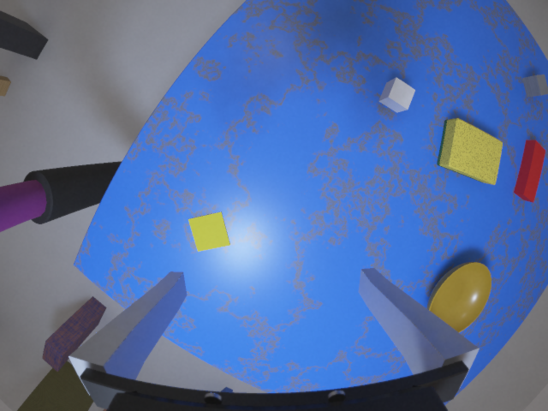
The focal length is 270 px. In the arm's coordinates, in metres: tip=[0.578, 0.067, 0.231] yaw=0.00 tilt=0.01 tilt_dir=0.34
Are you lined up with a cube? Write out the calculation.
Cube: at (396, 95)
Where the gripper would land: (269, 210)
Offset right in the image ≈ 0.164 m
Offset up in the image ≈ 0.152 m
Image right, in the arm's axes = (cos(yaw), sin(yaw)) = (cos(0.00), sin(0.00)) = (1.000, 0.000)
Image up, in the arm's axes = (-sin(yaw), cos(yaw)) = (0.000, 1.000)
Move = offset right × image right + offset up × image up = 0.164 × (1.000, 0.000) + 0.152 × (0.000, 1.000) = (0.164, 0.152) m
New position = tip + move = (0.578, 0.067) + (0.164, 0.152) = (0.742, 0.219) m
Distance to move = √(0.164² + 0.152²) = 0.224 m
Lined up (within 0.02 m)? 0.224 ≥ 0.02, so no
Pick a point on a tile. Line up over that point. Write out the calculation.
Tile: at (209, 231)
Where the gripper would land: (269, 210)
Offset right in the image ≈ -0.081 m
Offset up in the image ≈ -0.027 m
Image right, in the arm's axes = (cos(yaw), sin(yaw)) = (cos(0.00), sin(0.00)) = (1.000, 0.000)
Image up, in the arm's axes = (-sin(yaw), cos(yaw)) = (0.000, 1.000)
Move = offset right × image right + offset up × image up = -0.081 × (1.000, 0.000) + (-0.027) × (0.000, 1.000) = (-0.081, -0.027) m
New position = tip + move = (0.578, 0.067) + (-0.081, -0.027) = (0.497, 0.040) m
Distance to move = √((-0.081)² + (-0.027)²) = 0.085 m
Lined up before the move (within 0.02 m)? 0.085 ≥ 0.02, so no
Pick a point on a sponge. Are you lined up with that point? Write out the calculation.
Sponge: at (469, 151)
Where the gripper would land: (269, 210)
Offset right in the image ≈ 0.290 m
Offset up in the image ≈ 0.087 m
Image right, in the arm's axes = (cos(yaw), sin(yaw)) = (cos(0.00), sin(0.00)) = (1.000, 0.000)
Image up, in the arm's axes = (-sin(yaw), cos(yaw)) = (0.000, 1.000)
Move = offset right × image right + offset up × image up = 0.290 × (1.000, 0.000) + 0.087 × (0.000, 1.000) = (0.290, 0.087) m
New position = tip + move = (0.578, 0.067) + (0.290, 0.087) = (0.868, 0.154) m
Distance to move = √(0.290² + 0.087²) = 0.303 m
Lined up (within 0.02 m)? 0.303 ≥ 0.02, so no
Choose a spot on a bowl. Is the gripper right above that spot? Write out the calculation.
Bowl: at (461, 294)
Where the gripper would land: (269, 210)
Offset right in the image ≈ 0.348 m
Offset up in the image ≈ -0.165 m
Image right, in the arm's axes = (cos(yaw), sin(yaw)) = (cos(0.00), sin(0.00)) = (1.000, 0.000)
Image up, in the arm's axes = (-sin(yaw), cos(yaw)) = (0.000, 1.000)
Move = offset right × image right + offset up × image up = 0.348 × (1.000, 0.000) + (-0.165) × (0.000, 1.000) = (0.348, -0.165) m
New position = tip + move = (0.578, 0.067) + (0.348, -0.165) = (0.926, -0.098) m
Distance to move = √(0.348² + (-0.165)²) = 0.385 m
Lined up (within 0.02 m)? 0.385 ≥ 0.02, so no
